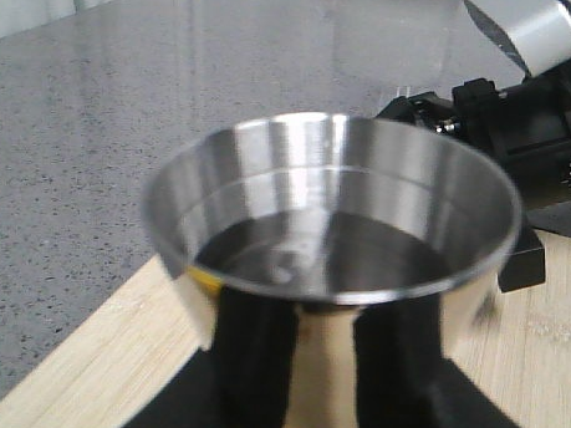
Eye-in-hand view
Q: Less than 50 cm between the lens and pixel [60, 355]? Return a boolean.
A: True
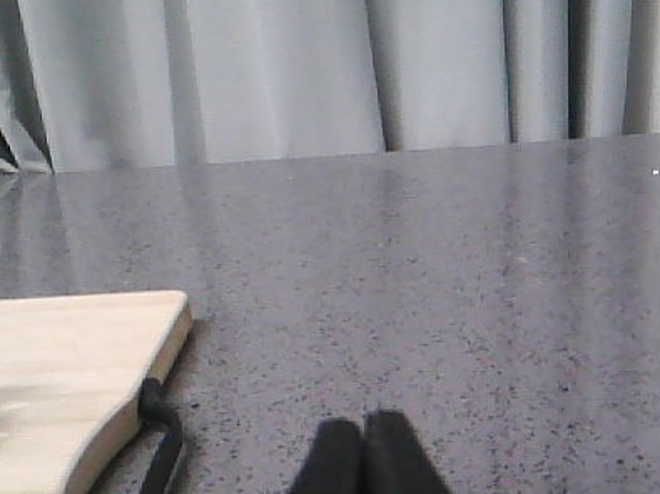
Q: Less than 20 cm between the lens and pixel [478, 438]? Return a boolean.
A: False
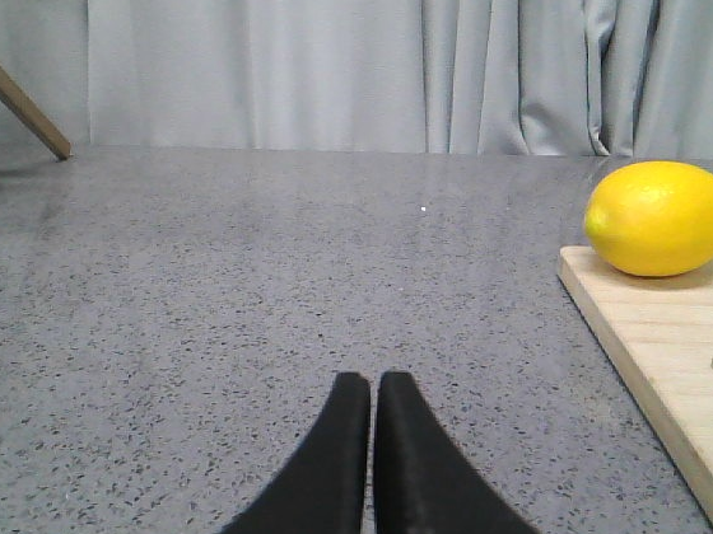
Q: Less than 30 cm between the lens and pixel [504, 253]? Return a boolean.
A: False
